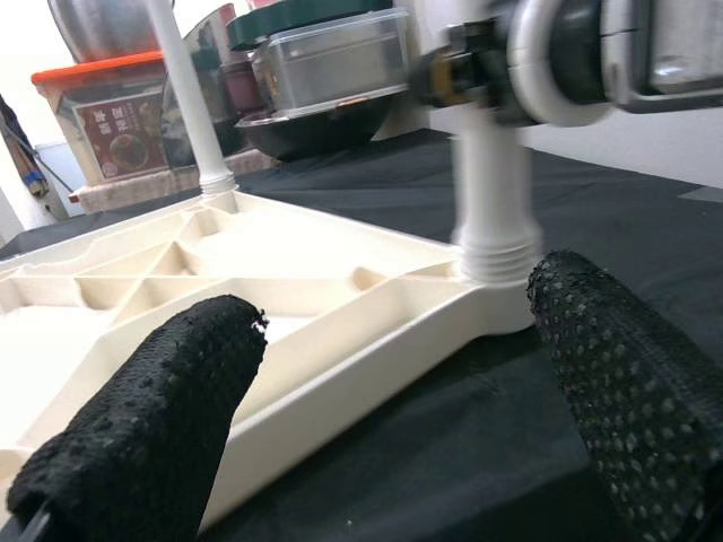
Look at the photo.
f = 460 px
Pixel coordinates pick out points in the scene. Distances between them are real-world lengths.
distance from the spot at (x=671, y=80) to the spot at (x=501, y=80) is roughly 6.6 cm
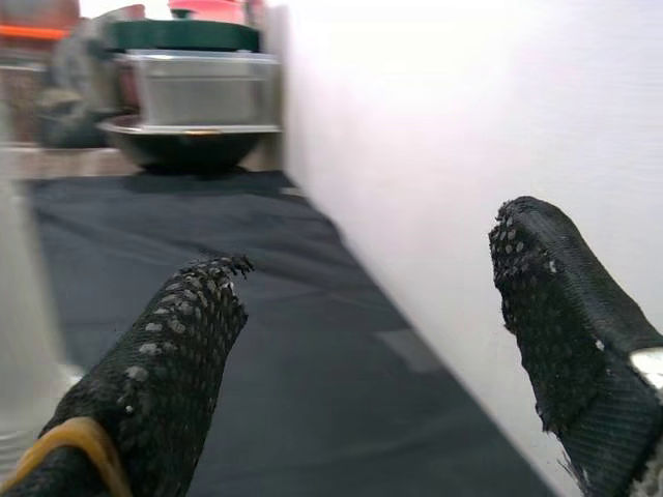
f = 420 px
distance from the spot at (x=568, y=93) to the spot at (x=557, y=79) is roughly 1.2 cm
